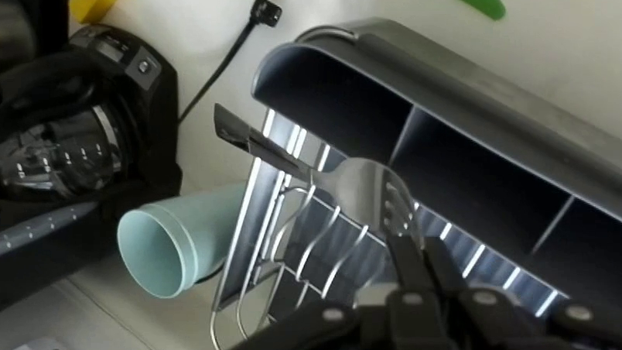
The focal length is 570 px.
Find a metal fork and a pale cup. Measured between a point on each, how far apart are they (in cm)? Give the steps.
Metal fork: at (360, 187), depth ≈ 19.1 cm
Pale cup: at (179, 241), depth ≈ 49.5 cm
Gap in the image plane ≈ 13.8 cm
Depth gap = 49.5 - 19.1 = 30.4 cm
Total distance = sqrt(gap in the image plane^2 + depth gap^2) = sqrt(13.8^2 + 30.4^2) = 33.4 cm
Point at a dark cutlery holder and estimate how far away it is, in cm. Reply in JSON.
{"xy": [612, 159], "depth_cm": 30.5}
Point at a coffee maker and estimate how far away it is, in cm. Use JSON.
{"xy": [47, 152], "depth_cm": 57.7}
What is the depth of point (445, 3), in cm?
43.7
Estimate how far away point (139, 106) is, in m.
0.62
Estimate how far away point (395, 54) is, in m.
0.34
